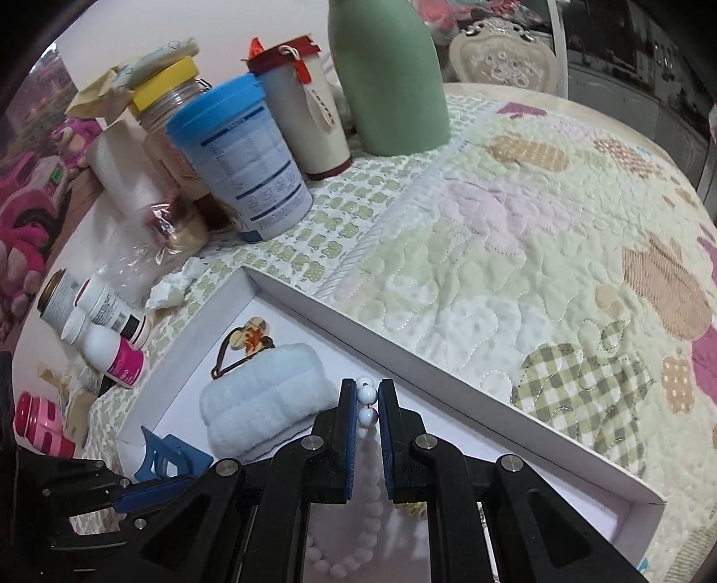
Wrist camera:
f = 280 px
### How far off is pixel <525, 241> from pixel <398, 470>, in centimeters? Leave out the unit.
20.0

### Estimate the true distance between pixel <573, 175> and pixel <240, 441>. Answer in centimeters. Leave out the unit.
39.9

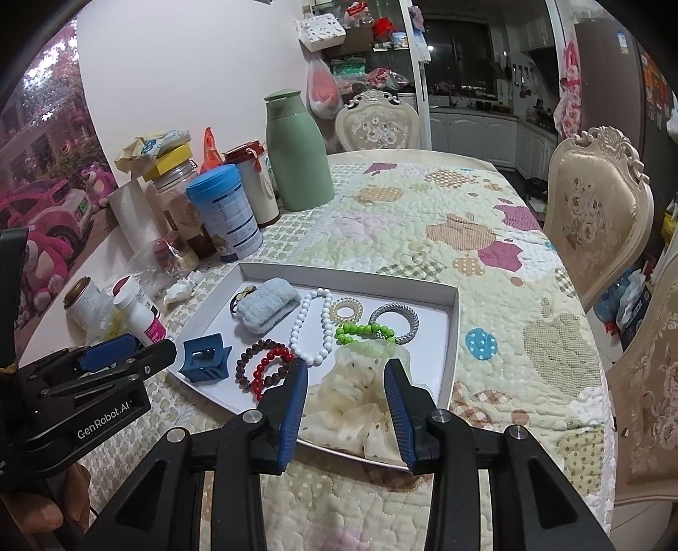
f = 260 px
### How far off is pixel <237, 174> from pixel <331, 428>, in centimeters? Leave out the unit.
43.3

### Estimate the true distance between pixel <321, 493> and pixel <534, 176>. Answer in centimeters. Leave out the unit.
316.8

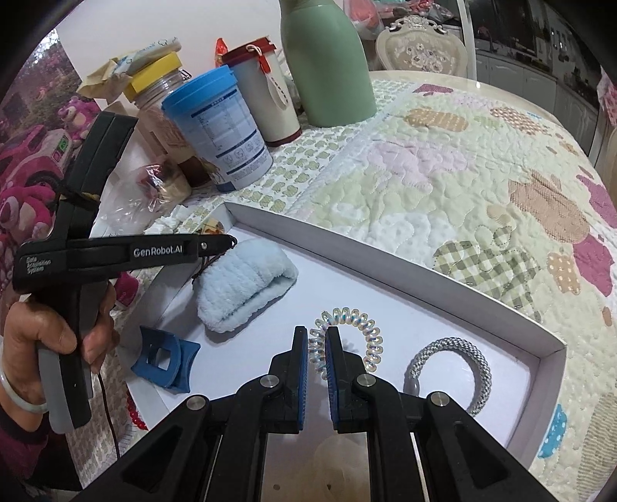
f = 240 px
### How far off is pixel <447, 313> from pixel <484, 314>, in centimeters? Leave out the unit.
2.9

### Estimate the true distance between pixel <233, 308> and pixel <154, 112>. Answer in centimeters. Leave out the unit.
35.1

